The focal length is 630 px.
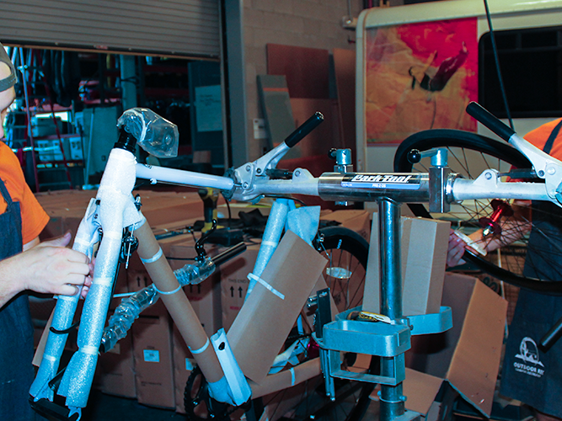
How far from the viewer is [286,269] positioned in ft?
5.56

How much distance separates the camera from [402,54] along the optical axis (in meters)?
5.11

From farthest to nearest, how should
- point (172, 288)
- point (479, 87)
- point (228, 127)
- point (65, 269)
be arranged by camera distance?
point (228, 127) > point (479, 87) > point (172, 288) > point (65, 269)

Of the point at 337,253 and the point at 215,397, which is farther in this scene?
the point at 337,253

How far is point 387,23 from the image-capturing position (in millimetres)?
5141

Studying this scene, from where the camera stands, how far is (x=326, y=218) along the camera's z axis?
3280mm

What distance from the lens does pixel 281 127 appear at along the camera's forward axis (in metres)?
5.92

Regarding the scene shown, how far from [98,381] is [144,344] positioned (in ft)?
1.58

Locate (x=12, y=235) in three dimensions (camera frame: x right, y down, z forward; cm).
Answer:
(-68, 6, 155)

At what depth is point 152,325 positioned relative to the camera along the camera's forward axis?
3.08 m

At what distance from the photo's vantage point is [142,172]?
1351 mm

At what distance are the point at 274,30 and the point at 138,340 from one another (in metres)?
3.88

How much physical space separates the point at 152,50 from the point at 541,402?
3917 mm

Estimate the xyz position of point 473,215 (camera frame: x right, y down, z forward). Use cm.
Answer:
(71, 2, 238)

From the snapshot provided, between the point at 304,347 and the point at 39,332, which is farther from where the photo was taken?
the point at 39,332

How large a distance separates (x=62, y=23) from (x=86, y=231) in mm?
3427

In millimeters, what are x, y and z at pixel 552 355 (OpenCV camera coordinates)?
(900, 484, 2135)

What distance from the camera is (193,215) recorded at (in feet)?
12.5

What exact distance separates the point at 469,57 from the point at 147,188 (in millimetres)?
2658

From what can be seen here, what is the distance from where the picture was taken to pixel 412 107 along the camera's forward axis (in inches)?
202

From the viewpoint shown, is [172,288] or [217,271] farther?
[217,271]

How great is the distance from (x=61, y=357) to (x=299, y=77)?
17.7ft

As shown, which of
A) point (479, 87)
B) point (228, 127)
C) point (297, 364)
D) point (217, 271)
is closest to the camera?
point (297, 364)
